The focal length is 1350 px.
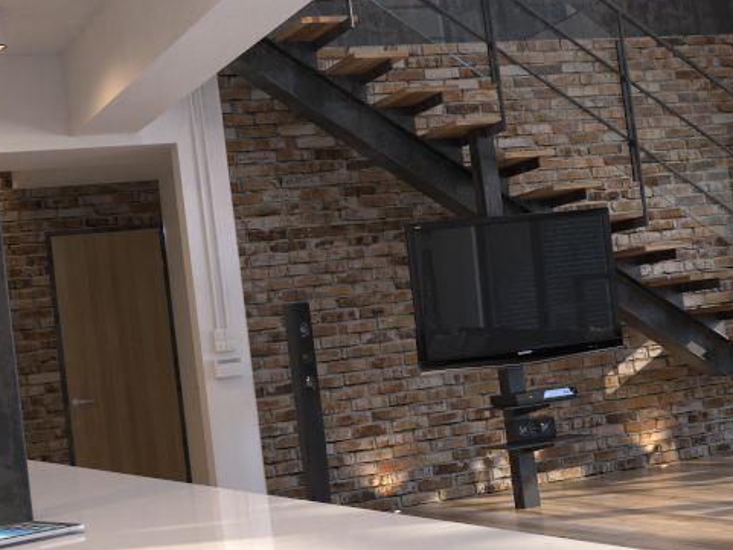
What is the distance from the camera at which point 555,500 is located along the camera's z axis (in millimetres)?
7259

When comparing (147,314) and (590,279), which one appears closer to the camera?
(590,279)

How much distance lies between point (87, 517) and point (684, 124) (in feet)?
19.3

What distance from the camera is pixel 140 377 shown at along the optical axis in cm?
887

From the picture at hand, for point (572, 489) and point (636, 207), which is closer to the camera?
point (572, 489)

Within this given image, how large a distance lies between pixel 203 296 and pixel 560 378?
228 centimetres

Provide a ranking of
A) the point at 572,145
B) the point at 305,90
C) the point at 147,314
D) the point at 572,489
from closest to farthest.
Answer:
the point at 305,90 < the point at 572,489 < the point at 572,145 < the point at 147,314

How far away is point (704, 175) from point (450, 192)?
1.40m

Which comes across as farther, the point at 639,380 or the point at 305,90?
the point at 639,380

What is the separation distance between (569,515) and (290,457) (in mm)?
1608

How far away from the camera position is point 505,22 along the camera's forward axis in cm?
711

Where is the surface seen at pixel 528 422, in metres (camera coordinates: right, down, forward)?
(0.82, 0.76, 6.99)

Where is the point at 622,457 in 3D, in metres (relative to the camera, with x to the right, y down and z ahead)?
(1.55, 1.11, 8.30)

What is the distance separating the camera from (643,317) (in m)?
7.90

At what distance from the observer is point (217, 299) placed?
7.32 metres

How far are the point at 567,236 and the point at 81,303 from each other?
335 centimetres

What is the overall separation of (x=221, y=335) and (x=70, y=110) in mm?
1442

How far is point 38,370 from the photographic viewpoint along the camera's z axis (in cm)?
860

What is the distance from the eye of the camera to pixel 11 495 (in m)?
2.24

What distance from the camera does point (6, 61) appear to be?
6967 mm

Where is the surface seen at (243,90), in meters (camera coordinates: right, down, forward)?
(-0.69, -1.02, 7.50)

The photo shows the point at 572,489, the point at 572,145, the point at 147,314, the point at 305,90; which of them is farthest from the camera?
the point at 147,314

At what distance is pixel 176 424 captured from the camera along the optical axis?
8949 mm
